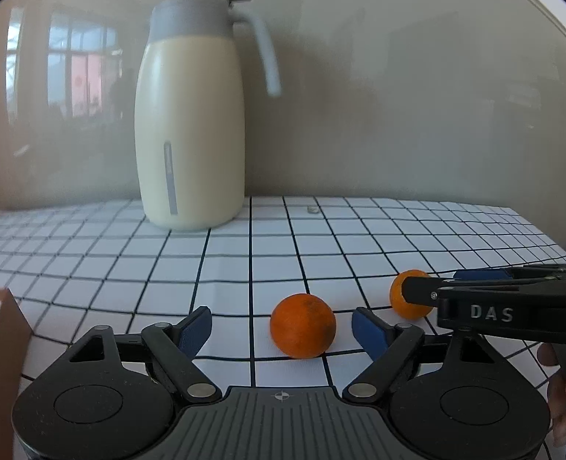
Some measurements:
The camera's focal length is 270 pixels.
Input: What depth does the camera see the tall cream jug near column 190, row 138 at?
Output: Looks like 25.3 cm.
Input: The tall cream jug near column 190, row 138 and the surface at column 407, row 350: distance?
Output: Straight line: 25.6 cm.
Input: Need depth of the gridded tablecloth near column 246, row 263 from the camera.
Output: It's 25.4 cm away.
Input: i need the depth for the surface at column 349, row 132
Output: The camera is 38.8 cm from the surface at column 349, row 132.
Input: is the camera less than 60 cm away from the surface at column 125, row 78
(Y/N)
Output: Y.
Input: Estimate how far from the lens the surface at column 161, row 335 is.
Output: Estimated at 8.6 cm.
